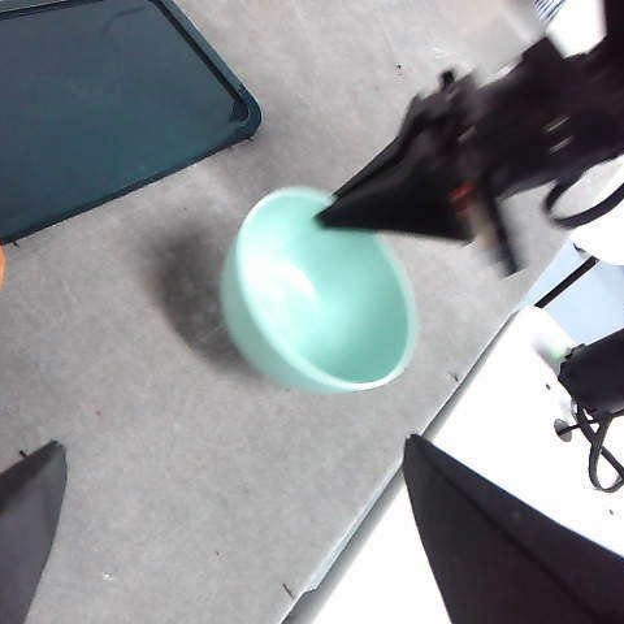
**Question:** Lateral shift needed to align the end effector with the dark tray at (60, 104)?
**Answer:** left by 12.0cm

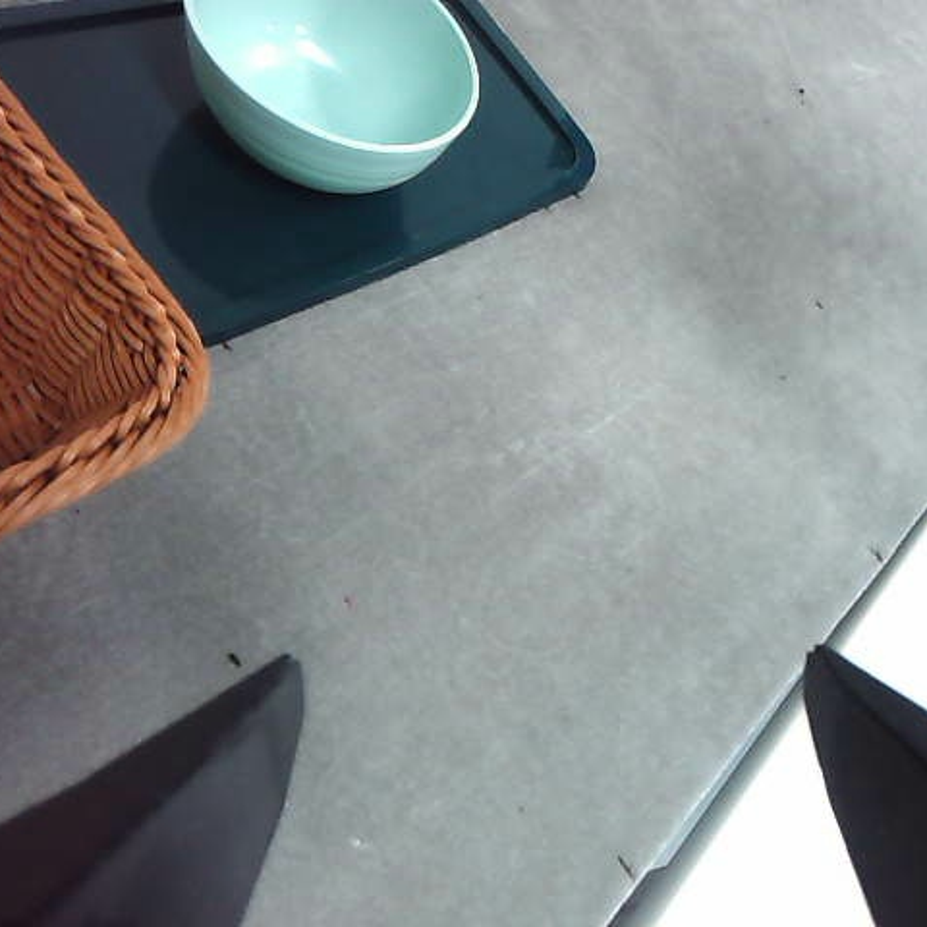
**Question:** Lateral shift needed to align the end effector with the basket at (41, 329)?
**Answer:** left by 16.7cm

